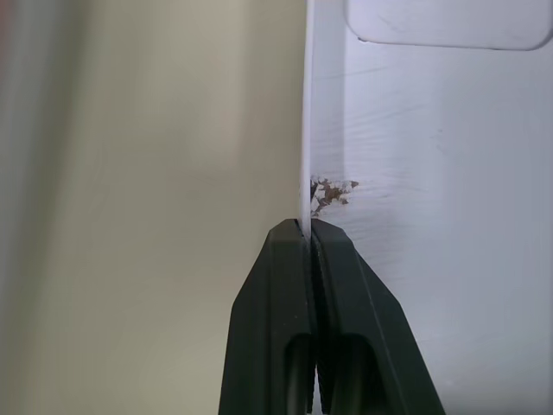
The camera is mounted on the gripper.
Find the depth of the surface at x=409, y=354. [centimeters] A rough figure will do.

6 centimeters

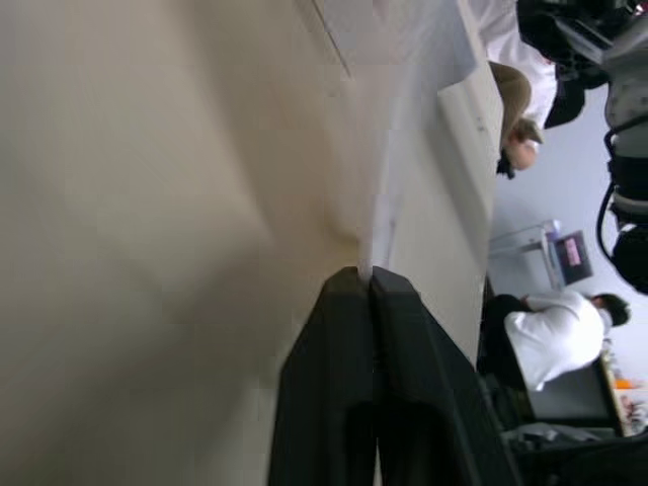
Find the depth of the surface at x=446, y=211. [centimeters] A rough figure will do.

25 centimeters

